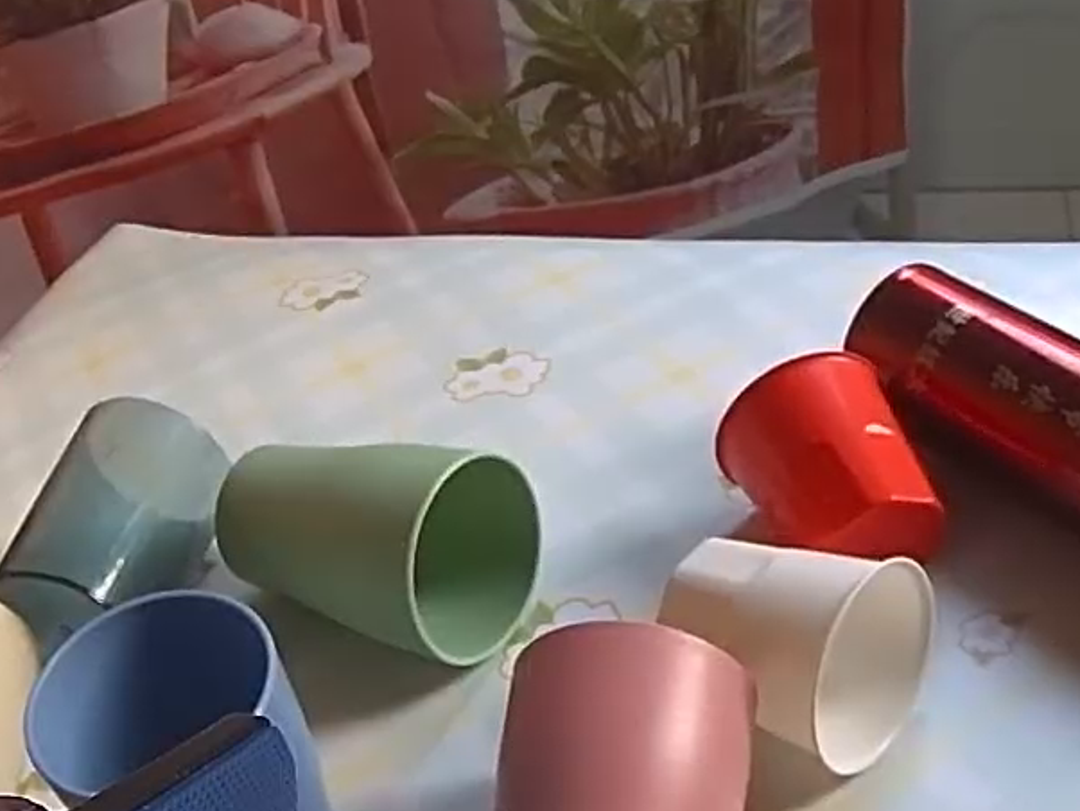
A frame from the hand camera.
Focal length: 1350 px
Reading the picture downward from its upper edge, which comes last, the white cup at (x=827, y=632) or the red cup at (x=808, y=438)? the white cup
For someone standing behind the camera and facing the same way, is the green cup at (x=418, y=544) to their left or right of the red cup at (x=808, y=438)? left
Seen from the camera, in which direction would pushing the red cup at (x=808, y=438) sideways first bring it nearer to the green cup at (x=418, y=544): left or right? left
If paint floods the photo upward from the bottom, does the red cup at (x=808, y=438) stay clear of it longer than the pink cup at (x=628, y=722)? yes
